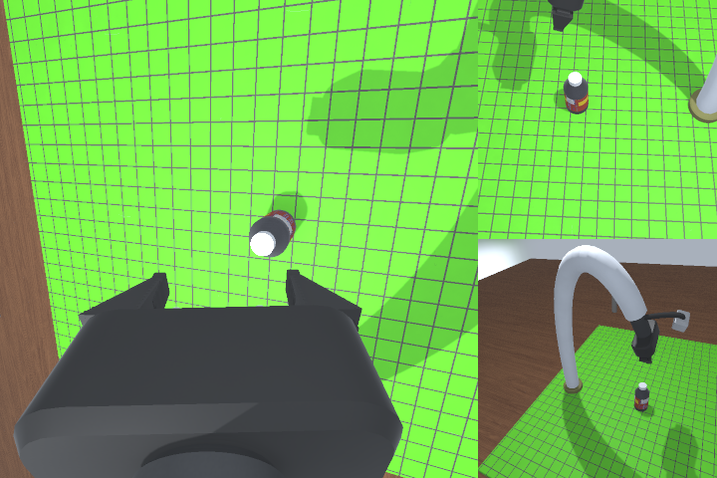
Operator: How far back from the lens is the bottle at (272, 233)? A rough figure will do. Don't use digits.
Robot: thirty-five centimetres
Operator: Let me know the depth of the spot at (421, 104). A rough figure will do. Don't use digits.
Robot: thirty-five centimetres
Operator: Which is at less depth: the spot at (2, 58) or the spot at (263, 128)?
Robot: the spot at (263, 128)
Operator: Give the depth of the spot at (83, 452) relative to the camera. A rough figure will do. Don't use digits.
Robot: seven centimetres
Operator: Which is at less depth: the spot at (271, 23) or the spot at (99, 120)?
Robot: the spot at (271, 23)
